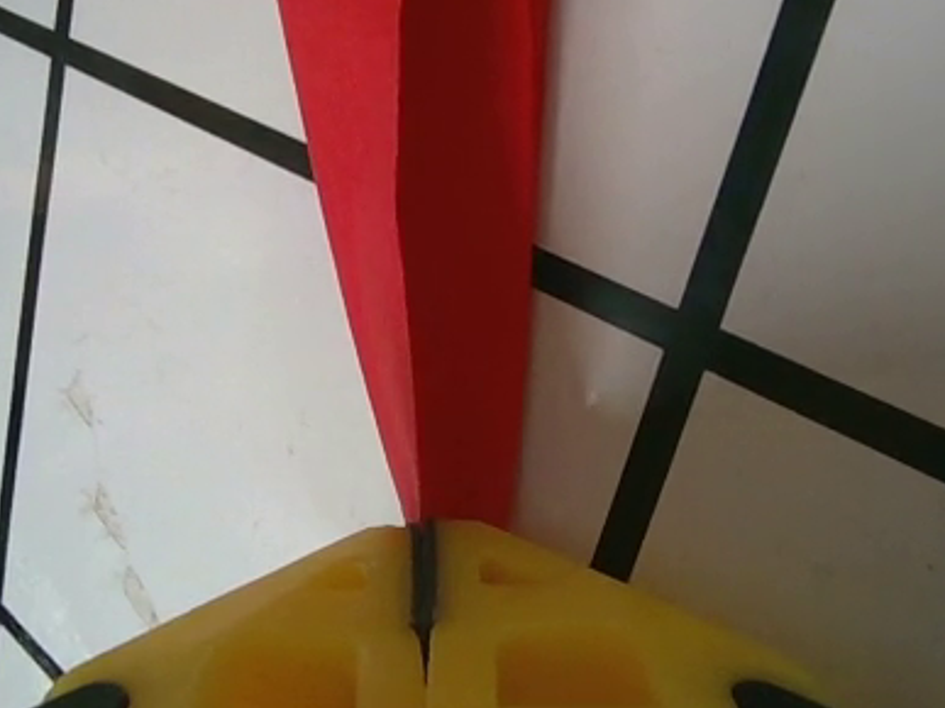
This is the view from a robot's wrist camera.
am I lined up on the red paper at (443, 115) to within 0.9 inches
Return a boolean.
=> false
